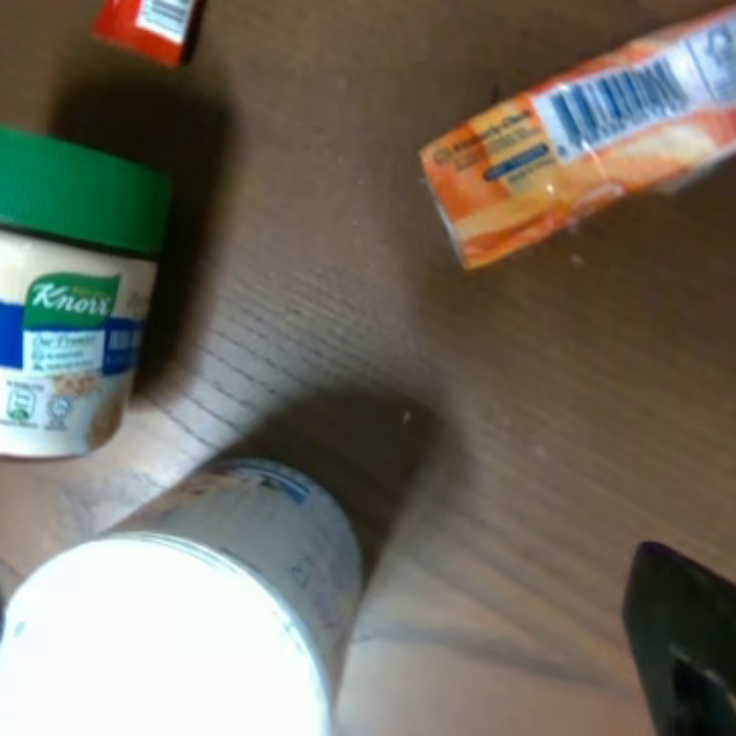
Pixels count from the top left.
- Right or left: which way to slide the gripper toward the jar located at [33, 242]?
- Easy: left.
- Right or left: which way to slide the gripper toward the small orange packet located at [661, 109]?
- Easy: right.
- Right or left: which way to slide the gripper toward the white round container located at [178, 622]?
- Easy: left.
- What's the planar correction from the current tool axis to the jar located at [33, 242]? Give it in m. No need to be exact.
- Go 0.07 m left and 0.03 m up.
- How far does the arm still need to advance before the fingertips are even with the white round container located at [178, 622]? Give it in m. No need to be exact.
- Something like 0.03 m.
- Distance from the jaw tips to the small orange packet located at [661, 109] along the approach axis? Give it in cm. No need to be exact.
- Close to 8 cm.
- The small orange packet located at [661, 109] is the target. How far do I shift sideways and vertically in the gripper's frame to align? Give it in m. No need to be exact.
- Go 0.08 m right and 0.06 m up.
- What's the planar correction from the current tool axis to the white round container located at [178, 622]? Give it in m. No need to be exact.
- You'd move 0.03 m left and 0.04 m down.
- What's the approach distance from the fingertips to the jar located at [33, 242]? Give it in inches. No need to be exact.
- Looks like 4 in.
